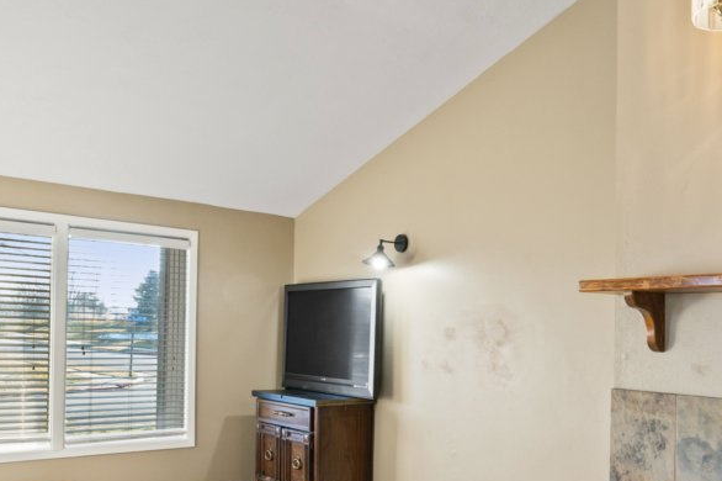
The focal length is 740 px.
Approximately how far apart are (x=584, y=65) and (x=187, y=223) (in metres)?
3.04

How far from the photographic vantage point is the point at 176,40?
147 inches

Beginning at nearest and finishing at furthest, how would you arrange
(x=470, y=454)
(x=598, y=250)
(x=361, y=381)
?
(x=598, y=250) → (x=470, y=454) → (x=361, y=381)

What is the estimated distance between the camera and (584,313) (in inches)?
134

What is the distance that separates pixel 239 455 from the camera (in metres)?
5.52

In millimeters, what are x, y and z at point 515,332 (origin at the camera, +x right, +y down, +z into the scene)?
(821, 486, 3803)

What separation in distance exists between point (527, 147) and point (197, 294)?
107 inches

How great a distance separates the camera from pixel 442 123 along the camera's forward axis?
446cm

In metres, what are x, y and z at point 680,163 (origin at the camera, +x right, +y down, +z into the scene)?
(1.09, -0.26, 2.43)

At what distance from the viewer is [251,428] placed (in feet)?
18.4

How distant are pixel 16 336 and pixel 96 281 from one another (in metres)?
0.58

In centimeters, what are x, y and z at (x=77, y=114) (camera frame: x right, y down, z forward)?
(-147, -64, 429)

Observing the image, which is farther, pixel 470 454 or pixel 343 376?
pixel 343 376

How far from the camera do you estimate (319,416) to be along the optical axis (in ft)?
15.2

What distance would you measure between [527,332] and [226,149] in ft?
7.26

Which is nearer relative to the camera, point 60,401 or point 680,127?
point 680,127

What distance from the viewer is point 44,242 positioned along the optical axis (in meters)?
5.02

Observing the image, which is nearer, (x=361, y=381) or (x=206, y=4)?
(x=206, y=4)

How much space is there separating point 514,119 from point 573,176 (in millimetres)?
563

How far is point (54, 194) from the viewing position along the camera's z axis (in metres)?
5.04

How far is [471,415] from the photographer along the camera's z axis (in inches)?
159

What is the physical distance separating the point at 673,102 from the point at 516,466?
2.10 meters

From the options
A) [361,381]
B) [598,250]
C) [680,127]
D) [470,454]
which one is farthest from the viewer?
[361,381]
